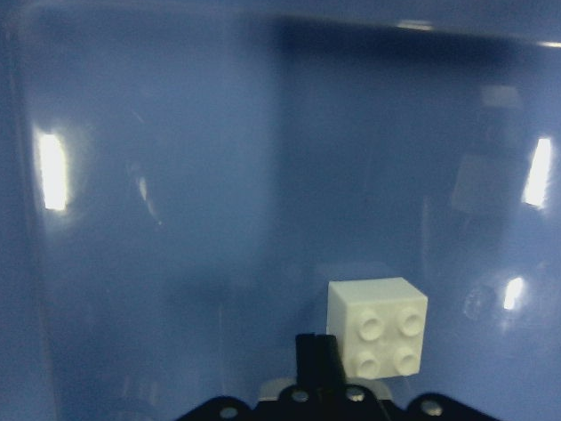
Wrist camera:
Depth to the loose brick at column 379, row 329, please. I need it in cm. roughly 14.6 centimetres
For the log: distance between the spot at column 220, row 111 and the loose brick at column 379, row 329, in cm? roughly 9.4 centimetres
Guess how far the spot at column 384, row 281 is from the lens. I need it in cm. roughly 16.2 centimetres
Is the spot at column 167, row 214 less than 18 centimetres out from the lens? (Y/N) Y
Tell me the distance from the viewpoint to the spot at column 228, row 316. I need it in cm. roughly 15.7 centimetres
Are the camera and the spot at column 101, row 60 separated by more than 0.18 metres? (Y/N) N
